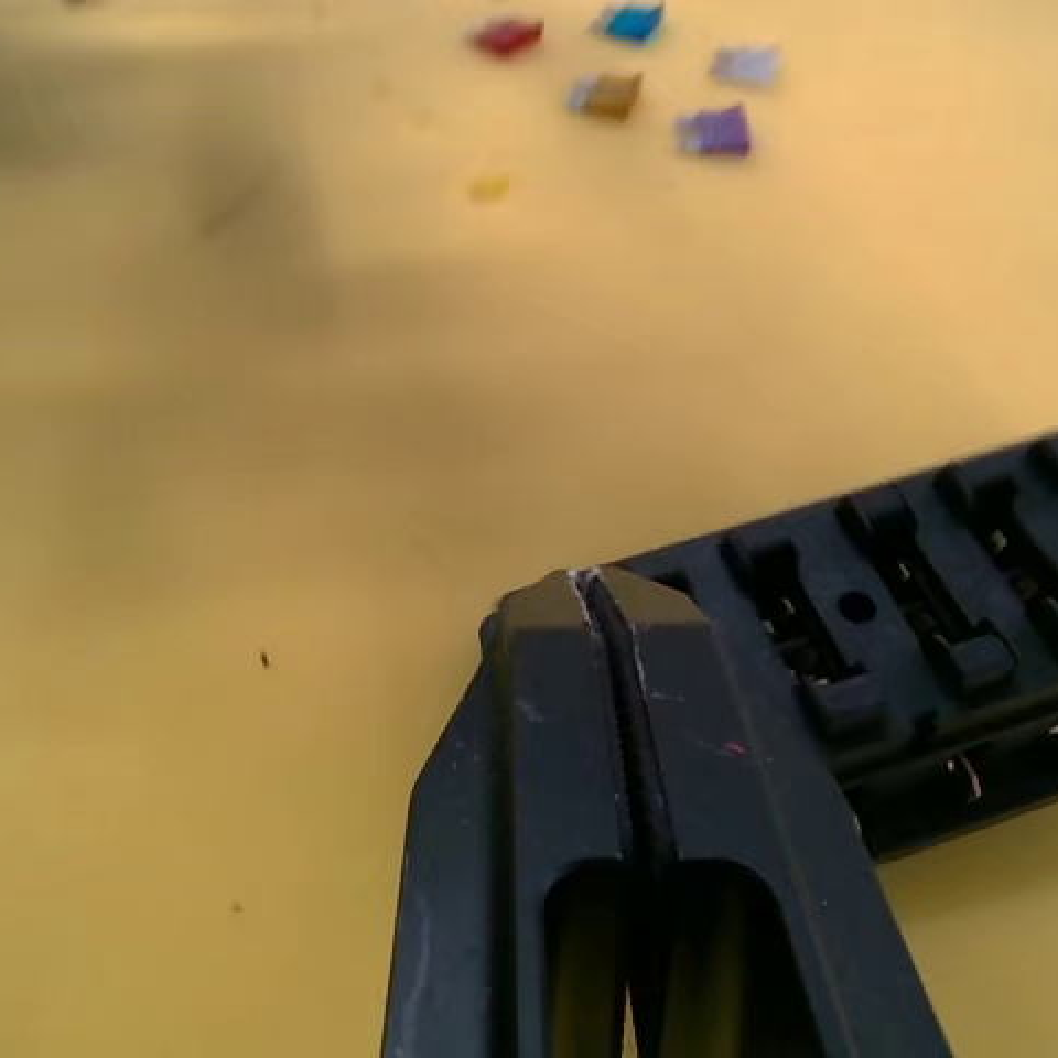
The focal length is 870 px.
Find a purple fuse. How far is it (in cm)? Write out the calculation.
Position in the image: (713, 131)
Edge pixels: (677, 131), (748, 131)
Size in pixels = 748 − 677 = 71 px
Actual size ≈ 1.8 cm
Distance = focal length × actual size ÷ size in pixels = 870 × 1.8 ÷ 71 = 22.1 cm
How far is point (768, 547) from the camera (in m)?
0.122
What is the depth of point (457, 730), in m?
0.070
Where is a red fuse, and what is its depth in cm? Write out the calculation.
Position in the image: (501, 38)
Edge pixels: (472, 38), (541, 38)
Size in pixels = 541 − 472 = 69 px
Actual size ≈ 1.9 cm
Distance = focal length × actual size ÷ size in pixels = 870 × 1.9 ÷ 69 = 24.0 cm
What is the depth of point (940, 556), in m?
0.119
